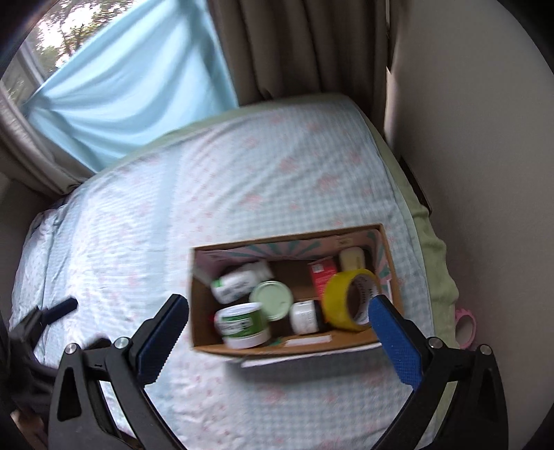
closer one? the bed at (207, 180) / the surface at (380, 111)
The bed at (207, 180).
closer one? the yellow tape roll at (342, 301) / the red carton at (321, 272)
The yellow tape roll.
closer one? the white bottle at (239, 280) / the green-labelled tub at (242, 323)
The green-labelled tub.
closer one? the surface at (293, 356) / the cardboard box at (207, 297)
The surface at (293, 356).
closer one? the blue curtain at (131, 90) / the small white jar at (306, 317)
The small white jar.
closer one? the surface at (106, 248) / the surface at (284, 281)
The surface at (284, 281).
